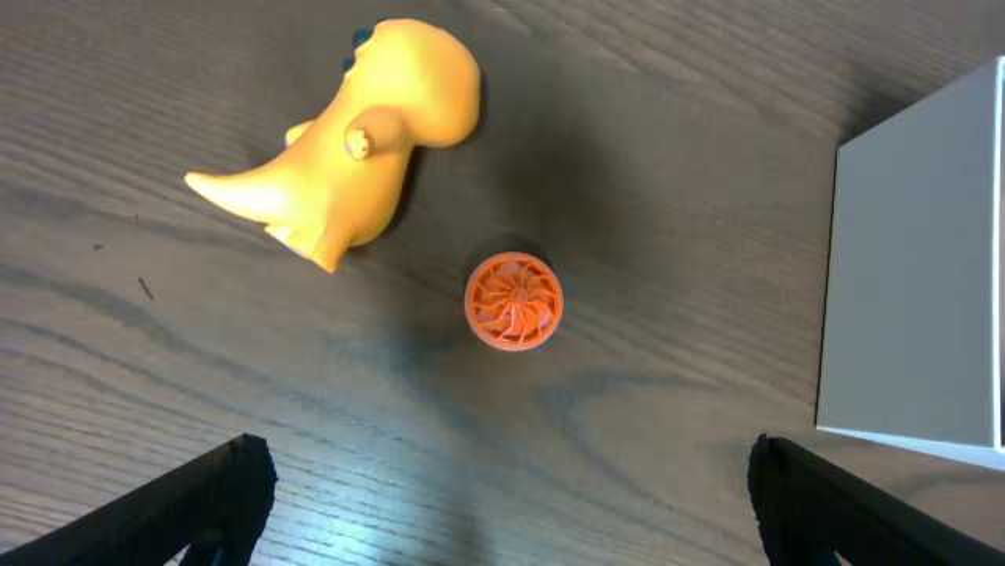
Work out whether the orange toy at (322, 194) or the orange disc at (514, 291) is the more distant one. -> the orange disc
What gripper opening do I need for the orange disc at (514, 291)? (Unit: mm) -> approximately 51 mm
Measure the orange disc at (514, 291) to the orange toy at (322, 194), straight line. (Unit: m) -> approximately 0.103 m
